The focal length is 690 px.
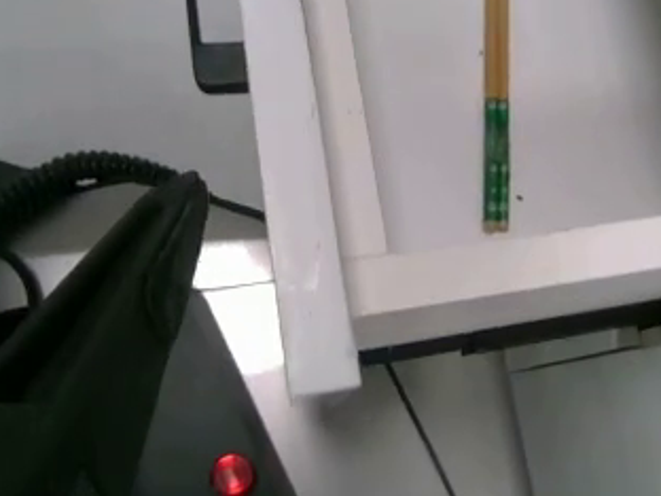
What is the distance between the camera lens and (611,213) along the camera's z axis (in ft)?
1.147

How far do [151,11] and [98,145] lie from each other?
0.163m

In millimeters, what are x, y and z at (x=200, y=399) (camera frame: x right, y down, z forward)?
(-84, 99, 467)

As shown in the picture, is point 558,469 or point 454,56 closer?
point 454,56

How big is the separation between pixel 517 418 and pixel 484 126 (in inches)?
12.39

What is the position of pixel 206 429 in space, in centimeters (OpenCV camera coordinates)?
(-7.9, 11.8, 46.4)

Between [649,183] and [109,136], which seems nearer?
[649,183]

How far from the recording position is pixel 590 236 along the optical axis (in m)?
0.213

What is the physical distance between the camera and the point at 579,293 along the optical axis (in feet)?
0.763

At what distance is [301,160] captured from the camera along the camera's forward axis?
0.610ft

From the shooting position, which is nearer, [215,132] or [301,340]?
[301,340]

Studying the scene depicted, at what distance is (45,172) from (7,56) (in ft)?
1.105

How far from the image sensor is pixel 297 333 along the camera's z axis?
0.584ft

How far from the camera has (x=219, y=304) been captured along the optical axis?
478mm

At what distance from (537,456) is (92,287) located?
0.505 metres

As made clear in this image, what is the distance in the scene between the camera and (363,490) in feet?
1.454

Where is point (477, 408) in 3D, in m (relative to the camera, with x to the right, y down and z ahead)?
(0.131, 0.144, 0.609)

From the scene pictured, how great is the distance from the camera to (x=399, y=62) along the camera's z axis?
0.373m

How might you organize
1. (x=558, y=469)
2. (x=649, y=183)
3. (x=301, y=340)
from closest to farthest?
(x=301, y=340) → (x=649, y=183) → (x=558, y=469)

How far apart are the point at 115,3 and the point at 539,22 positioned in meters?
0.558

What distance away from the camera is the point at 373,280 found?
210 mm

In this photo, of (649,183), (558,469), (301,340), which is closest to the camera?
(301,340)

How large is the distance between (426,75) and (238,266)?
7.58 inches
